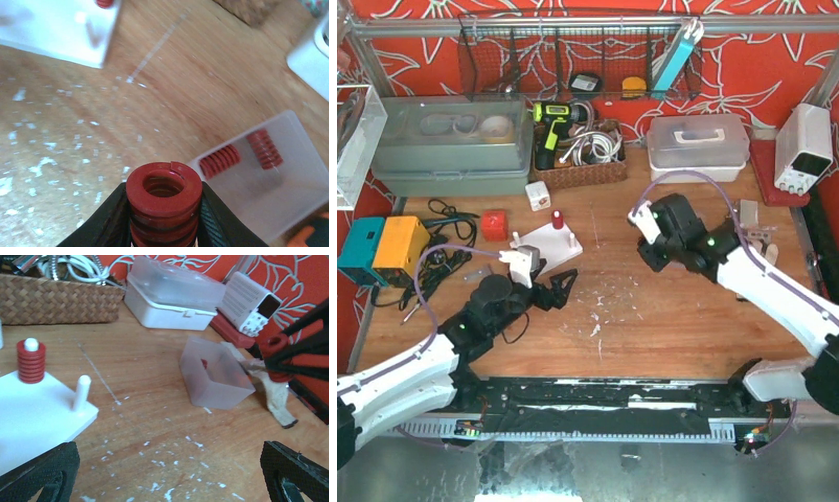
Say the depth of the large red coil spring at pixel 163,199. Answer in a sentence. Answer: The large red coil spring at pixel 163,199 is at a depth of 6.9 cm.
Is distance camera to the spot at pixel 68,54 smaller than 53 cm? Return a boolean. Answer: True
distance from camera to the spot at pixel 271,45? Answer in a sentence. Answer: The spot at pixel 271,45 sits 35.0 cm from the camera.
camera to the spot at pixel 242,170 distance pls
Answer in a sentence. Answer: In this image, the depth of the spot at pixel 242,170 is roughly 28.5 cm.
Does the spot at pixel 218,59 appear closer to the camera than the spot at pixel 86,136 in this picture? Return a boolean. Answer: False
The large red coil spring at pixel 163,199 to the spot at pixel 210,104, how far? Answer in a sentence. Answer: A string stretched from the large red coil spring at pixel 163,199 to the spot at pixel 210,104 would measure 24.9 cm.
